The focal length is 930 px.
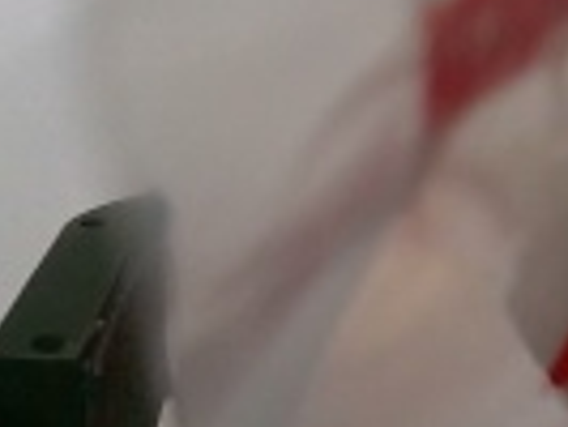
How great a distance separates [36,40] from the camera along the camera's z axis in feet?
0.895

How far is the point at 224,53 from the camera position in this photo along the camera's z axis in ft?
0.914

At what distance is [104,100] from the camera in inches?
10.43

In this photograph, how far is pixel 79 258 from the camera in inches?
3.65

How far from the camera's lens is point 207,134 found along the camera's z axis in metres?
0.263
